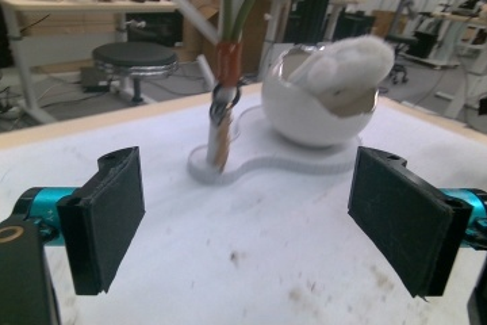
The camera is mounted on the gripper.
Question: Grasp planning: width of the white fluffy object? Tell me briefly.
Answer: It's about 0.094 m across.

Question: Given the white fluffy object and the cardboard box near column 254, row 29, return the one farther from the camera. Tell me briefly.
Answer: My answer is the cardboard box.

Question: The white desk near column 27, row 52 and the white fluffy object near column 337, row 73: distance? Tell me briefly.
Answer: They're about 1.671 m apart.

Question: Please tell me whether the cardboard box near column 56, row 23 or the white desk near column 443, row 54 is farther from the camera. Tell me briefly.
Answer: The white desk lies farther out.

